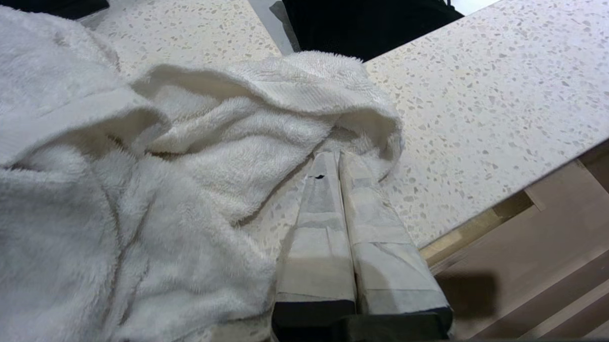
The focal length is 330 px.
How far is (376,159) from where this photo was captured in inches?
7.71

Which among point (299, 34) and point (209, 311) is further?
point (299, 34)

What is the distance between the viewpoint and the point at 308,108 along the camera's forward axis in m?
0.179

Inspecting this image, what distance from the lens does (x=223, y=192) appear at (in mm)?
177

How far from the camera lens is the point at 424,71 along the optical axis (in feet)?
0.757

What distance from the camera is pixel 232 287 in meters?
0.164

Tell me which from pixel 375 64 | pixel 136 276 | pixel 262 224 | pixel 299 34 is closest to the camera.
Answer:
pixel 136 276

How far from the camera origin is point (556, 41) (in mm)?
238

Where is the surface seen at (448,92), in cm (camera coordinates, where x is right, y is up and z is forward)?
(9.9, 5.4, 22.5)

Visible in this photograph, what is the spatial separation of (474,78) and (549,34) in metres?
0.072

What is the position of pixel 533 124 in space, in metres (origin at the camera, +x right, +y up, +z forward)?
(0.150, 0.030, 0.214)

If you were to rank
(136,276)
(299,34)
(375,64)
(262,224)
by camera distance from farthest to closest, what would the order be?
(299,34) > (375,64) > (262,224) > (136,276)

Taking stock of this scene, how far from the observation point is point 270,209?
192 millimetres

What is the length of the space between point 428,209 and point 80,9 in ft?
0.961

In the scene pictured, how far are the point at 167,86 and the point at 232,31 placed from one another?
0.093m

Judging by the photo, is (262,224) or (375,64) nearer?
(262,224)

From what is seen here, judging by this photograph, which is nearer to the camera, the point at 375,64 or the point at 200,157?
the point at 200,157

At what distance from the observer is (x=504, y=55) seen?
0.769 feet

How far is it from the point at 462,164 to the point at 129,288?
199mm

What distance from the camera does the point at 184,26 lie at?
250mm

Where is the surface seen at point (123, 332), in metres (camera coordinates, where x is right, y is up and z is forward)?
(-0.087, -0.078, 0.156)

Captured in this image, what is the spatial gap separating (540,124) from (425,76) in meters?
0.080

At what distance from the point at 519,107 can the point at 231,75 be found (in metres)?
0.188
